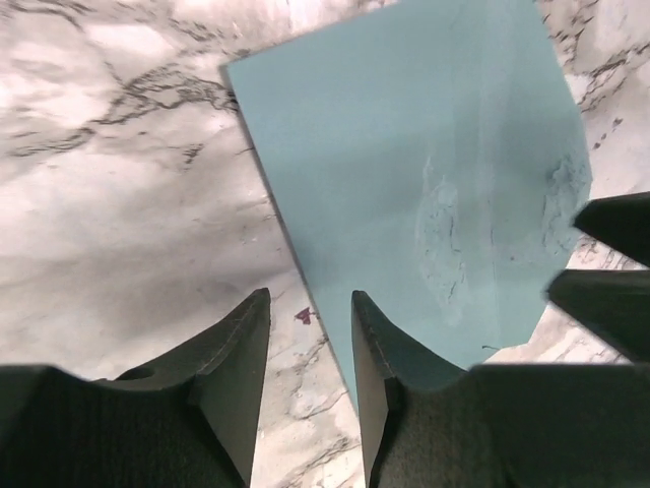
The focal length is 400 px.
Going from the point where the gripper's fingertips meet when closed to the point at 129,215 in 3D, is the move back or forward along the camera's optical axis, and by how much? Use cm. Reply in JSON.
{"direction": "back", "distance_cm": 1.9}

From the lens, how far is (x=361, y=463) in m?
0.245

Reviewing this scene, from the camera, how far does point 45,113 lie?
0.362ft

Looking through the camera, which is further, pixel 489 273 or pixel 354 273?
pixel 489 273

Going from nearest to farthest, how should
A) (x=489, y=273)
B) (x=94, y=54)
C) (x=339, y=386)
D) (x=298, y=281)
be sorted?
(x=94, y=54)
(x=298, y=281)
(x=339, y=386)
(x=489, y=273)

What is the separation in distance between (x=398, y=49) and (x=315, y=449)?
0.203 m

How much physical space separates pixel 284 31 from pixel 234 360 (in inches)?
4.23

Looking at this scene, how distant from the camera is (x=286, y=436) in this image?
0.205 metres

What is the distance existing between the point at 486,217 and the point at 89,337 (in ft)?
0.634

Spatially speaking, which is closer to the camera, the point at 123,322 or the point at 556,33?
the point at 123,322

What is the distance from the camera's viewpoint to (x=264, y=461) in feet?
0.667

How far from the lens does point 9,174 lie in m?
0.111

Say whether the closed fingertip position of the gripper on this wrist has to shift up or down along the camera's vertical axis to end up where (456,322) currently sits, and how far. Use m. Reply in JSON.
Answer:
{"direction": "down", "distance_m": 0.025}

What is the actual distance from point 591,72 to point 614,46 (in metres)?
0.021

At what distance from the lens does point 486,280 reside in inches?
9.34

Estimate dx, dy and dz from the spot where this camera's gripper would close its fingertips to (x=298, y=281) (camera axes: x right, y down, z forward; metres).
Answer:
(-0.006, -0.005, 0.024)

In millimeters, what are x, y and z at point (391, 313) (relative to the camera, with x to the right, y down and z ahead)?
(33, 34, 208)

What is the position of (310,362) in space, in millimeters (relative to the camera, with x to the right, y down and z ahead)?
(-9, 55, 193)

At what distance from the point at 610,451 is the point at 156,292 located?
0.142 metres

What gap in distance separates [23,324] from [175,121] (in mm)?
82

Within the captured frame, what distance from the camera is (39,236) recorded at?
120 mm

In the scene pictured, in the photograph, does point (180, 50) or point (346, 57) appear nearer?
point (180, 50)

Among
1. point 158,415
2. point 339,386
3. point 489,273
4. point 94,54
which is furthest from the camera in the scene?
point 489,273

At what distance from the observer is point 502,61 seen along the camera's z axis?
182 millimetres

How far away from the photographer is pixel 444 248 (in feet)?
0.682

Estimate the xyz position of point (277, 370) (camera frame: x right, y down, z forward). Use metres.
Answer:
(-0.024, 0.057, 0.186)

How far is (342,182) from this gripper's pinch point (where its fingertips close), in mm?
50
